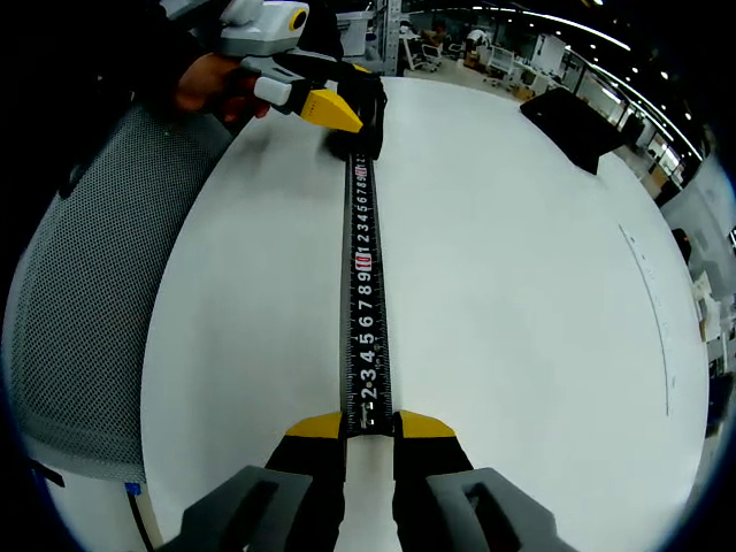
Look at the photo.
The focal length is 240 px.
the tape measure - width (inches): 1.0
the tape measure z distance from camera (inches): 4.5
